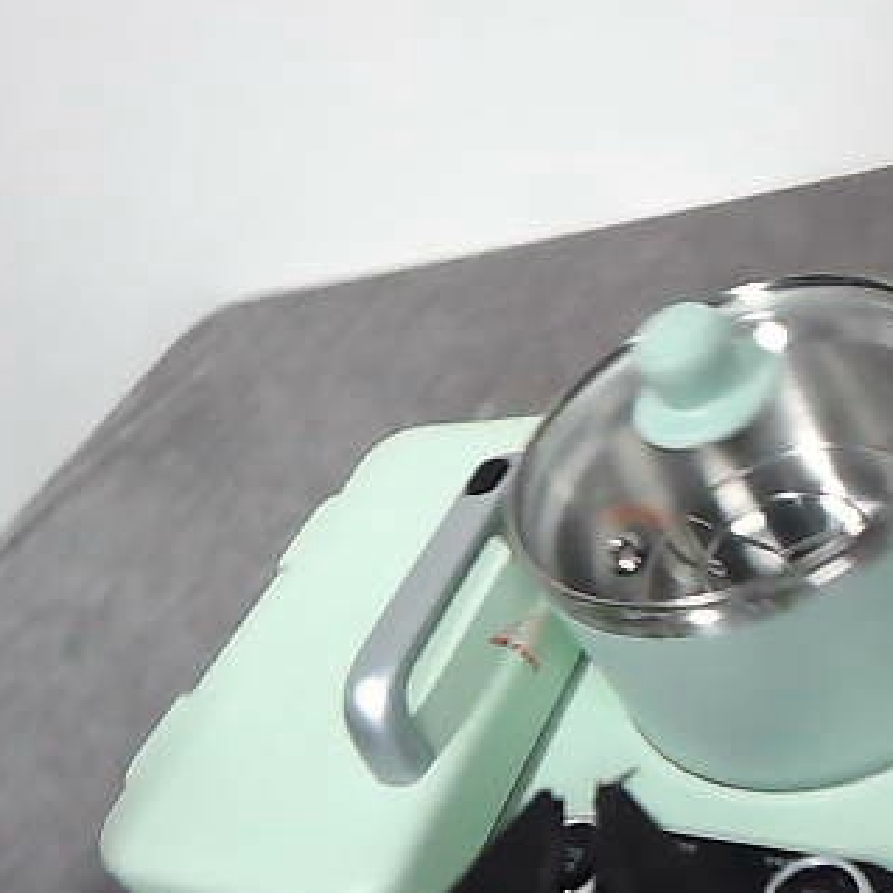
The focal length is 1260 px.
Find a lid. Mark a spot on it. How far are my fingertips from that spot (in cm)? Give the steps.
Where the fingertips would meet: pixel (584, 831), depth ≈ 12.3 cm
Lid: pixel (827, 446), depth ≈ 44.3 cm
Ahead = object depth - fingertip depth = 44.3 - 12.3 = 32.0 cm
Right of the fingertips ≈ 8.8 cm
Down from the fingertips ≈ -5.8 cm
Total distance = √(ahead² + right² + down²) = √(32.0² + 8.8² + (-5.8)²) = 33.7 cm
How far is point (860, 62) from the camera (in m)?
0.739
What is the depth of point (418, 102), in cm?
89.7
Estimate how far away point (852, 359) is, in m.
0.428
